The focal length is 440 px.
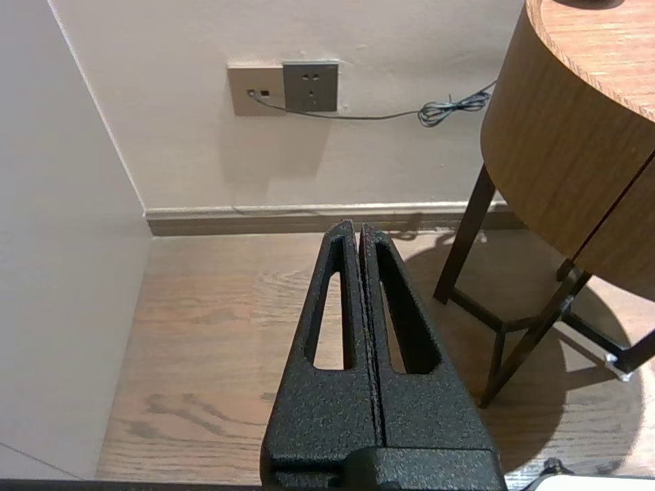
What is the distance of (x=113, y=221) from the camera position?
2.351ft

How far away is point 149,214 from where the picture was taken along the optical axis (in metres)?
0.862

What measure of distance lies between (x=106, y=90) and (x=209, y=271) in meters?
0.357

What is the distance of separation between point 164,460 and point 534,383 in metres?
0.594

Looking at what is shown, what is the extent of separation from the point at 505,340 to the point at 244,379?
1.501ft

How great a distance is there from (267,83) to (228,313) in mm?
397

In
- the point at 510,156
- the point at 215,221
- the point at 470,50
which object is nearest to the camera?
the point at 510,156

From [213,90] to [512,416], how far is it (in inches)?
26.97

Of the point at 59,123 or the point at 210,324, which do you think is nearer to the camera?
the point at 59,123

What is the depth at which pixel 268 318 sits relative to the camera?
793 mm

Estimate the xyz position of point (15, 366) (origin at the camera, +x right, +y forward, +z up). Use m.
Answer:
(-0.334, 0.464, -0.129)

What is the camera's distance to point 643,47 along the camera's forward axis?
1.205ft

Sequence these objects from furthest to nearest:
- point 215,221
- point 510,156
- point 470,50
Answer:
point 215,221
point 470,50
point 510,156

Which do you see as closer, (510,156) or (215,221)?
(510,156)

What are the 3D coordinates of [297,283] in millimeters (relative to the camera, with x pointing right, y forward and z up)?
(-58, 843, -72)

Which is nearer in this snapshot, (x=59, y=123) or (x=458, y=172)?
(x=59, y=123)

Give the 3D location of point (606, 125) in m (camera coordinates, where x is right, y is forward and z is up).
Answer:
(0.200, 0.321, 0.086)

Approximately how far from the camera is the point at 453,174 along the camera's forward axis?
32.63 inches

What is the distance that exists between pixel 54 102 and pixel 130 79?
0.122 meters

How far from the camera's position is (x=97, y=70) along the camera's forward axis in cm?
63.3

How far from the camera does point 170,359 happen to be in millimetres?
738

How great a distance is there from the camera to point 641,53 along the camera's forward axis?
0.361 m

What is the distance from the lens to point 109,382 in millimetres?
678
